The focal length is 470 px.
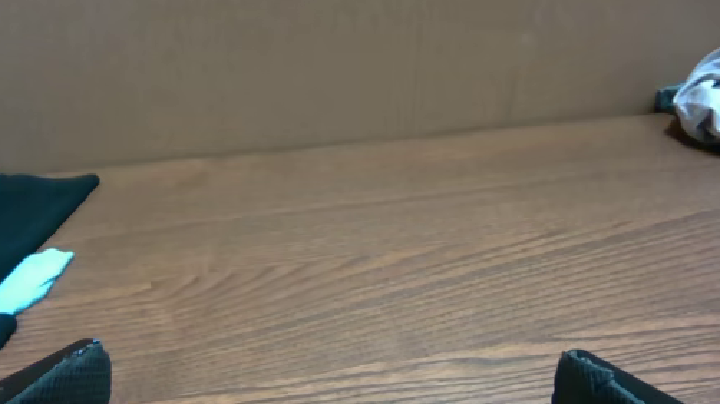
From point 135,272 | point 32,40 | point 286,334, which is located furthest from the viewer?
point 32,40

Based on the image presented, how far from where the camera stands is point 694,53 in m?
0.683

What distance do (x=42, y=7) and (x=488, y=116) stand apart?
558 mm

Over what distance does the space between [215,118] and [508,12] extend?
388mm

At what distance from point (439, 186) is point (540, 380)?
0.260 metres

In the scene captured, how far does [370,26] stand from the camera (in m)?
0.557

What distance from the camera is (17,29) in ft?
1.584

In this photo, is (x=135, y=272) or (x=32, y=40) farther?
(x=32, y=40)

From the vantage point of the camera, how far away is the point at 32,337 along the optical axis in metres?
0.328

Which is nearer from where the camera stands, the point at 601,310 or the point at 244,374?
the point at 244,374

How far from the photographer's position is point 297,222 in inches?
18.21

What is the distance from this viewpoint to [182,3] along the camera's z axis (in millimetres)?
502

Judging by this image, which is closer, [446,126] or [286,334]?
[286,334]

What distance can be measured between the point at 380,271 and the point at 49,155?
457 mm

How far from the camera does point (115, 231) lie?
17.70 inches

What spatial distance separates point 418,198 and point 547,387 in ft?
0.803

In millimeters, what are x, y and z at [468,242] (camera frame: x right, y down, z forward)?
(97, 37, 428)

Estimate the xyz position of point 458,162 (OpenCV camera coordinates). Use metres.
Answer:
(0.119, -0.048, 0.577)

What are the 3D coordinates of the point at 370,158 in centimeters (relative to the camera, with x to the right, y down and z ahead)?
(1.3, -5.5, 58.9)

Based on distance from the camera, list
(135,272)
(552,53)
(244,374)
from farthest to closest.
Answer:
(552,53) → (135,272) → (244,374)

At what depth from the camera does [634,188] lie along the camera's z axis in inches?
20.20

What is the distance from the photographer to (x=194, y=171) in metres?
0.567

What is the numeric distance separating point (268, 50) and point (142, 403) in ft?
1.334
